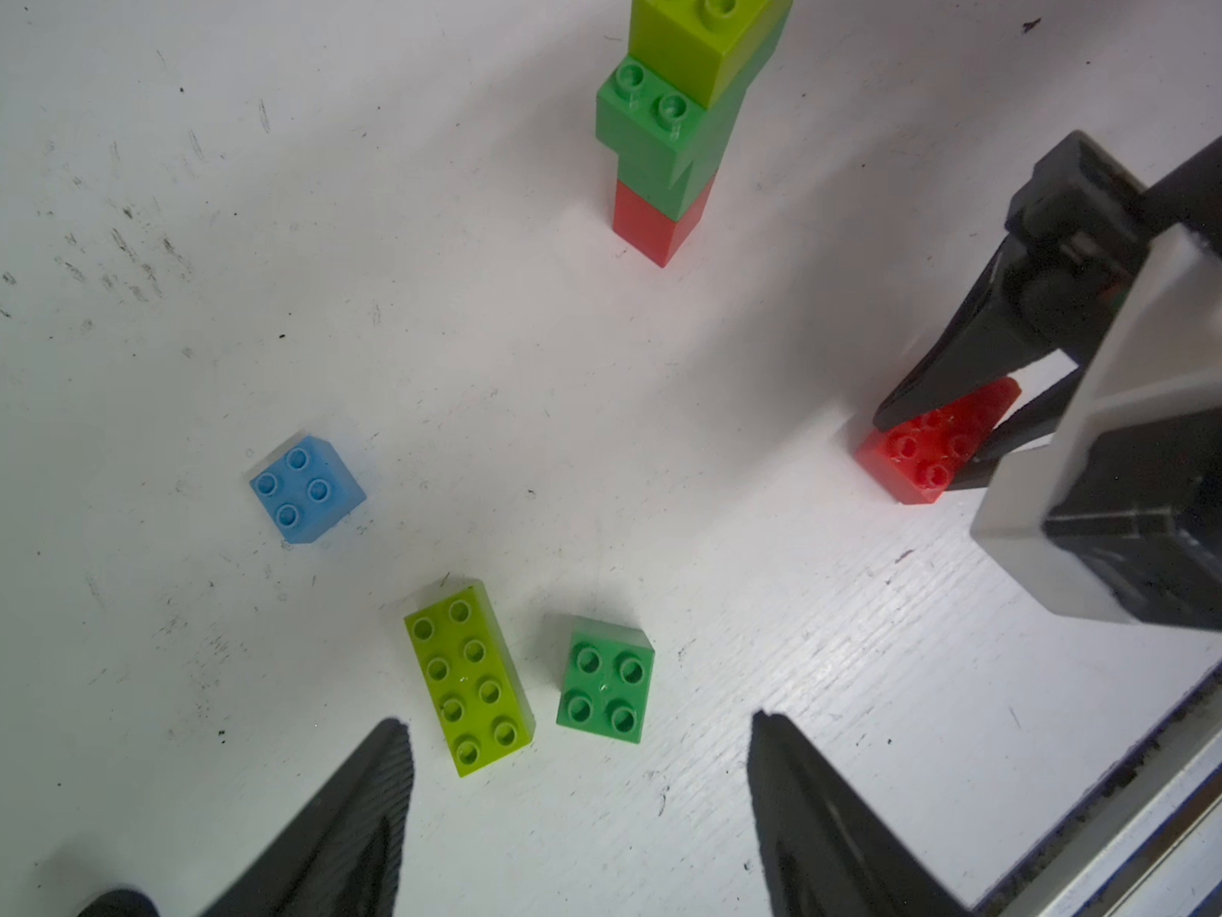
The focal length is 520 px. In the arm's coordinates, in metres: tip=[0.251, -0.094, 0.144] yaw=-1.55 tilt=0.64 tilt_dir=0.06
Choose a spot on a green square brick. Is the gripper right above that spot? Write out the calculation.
Green square brick: pixel (606, 684)
Where the gripper would land: (595, 643)
Offset right in the image ~ 0.004 m
Offset up in the image ~ -0.014 m
Image right, in the arm's axes = (cos(yaw), sin(yaw)) = (cos(-1.55), sin(-1.55)) = (0.021, -1.000)
Image up, in the arm's axes = (-sin(yaw), cos(yaw)) = (1.000, 0.021)
Move = offset right * image right + offset up * image up = 0.004 * (0.021, -1.000) + (-0.014) * (1.000, 0.021) = (-0.014, -0.004) m
New position = tip + move = (0.251, -0.094) + (-0.014, -0.004) = (0.237, -0.098) m
Distance to move = sqrt((-0.014)**2 + (-0.004)**2) = 0.015 m
Lined up (within 0.02 m)? 0.015 < 0.02, so yes
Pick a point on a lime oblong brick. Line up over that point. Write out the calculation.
Lime oblong brick: pixel (469, 678)
Where the gripper would land: (595, 643)
Offset right in the image ~ -0.052 m
Offset up in the image ~ -0.016 m
Image right, in the arm's axes = (cos(yaw), sin(yaw)) = (cos(-1.55), sin(-1.55)) = (0.021, -1.000)
Image up, in the arm's axes = (-sin(yaw), cos(yaw)) = (1.000, 0.021)
Move = offset right * image right + offset up * image up = -0.052 * (0.021, -1.000) + (-0.016) * (1.000, 0.021) = (-0.017, 0.052) m
New position = tip + move = (0.251, -0.094) + (-0.017, 0.052) = (0.234, -0.042) m
Distance to move = sqrt((-0.017)**2 + 0.052**2) = 0.055 m
Already lined up (within 0.02 m)? 0.055 >= 0.02, so no
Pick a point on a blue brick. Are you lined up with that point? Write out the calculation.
Blue brick: pixel (305, 487)
Where the gripper would land: (595, 643)
Offset right in the image ~ -0.124 m
Offset up in the image ~ 0.057 m
Image right, in the arm's axes = (cos(yaw), sin(yaw)) = (cos(-1.55), sin(-1.55)) = (0.021, -1.000)
Image up, in the arm's axes = (-sin(yaw), cos(yaw)) = (1.000, 0.021)
Move = offset right * image right + offset up * image up = -0.124 * (0.021, -1.000) + 0.057 * (1.000, 0.021) = (0.054, 0.125) m
New position = tip + move = (0.251, -0.094) + (0.054, 0.125) = (0.305, 0.031) m
Distance to move = sqrt(0.054**2 + 0.125**2) = 0.136 m
Lined up (within 0.02 m)? 0.136 >= 0.02, so no
